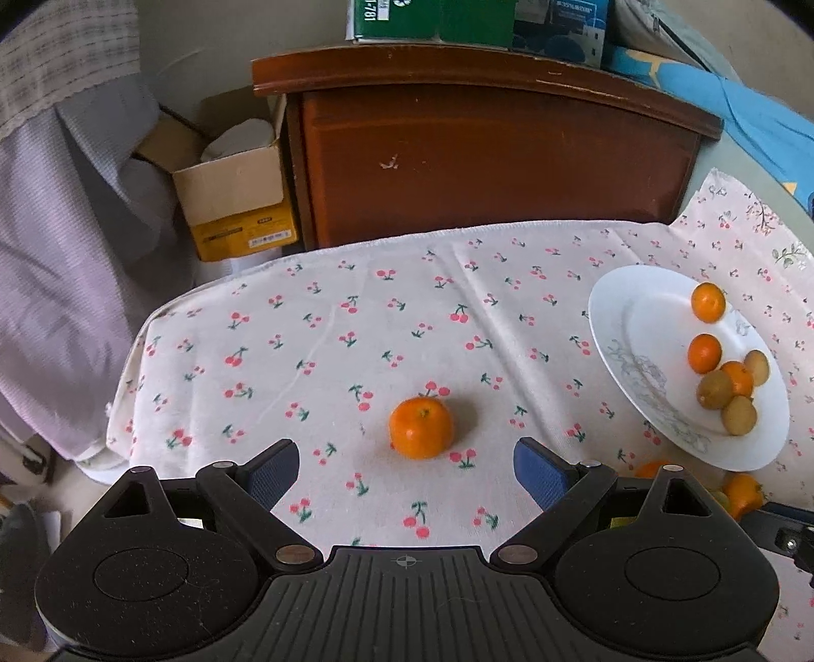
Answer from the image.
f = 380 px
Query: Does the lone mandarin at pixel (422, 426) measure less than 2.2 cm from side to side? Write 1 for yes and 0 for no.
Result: 0
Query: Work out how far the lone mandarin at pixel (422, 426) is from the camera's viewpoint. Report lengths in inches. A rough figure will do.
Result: 7 in
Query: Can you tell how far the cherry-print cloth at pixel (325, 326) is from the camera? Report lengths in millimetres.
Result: 253 mm
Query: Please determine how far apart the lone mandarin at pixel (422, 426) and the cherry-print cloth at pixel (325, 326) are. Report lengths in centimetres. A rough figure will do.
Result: 11 cm
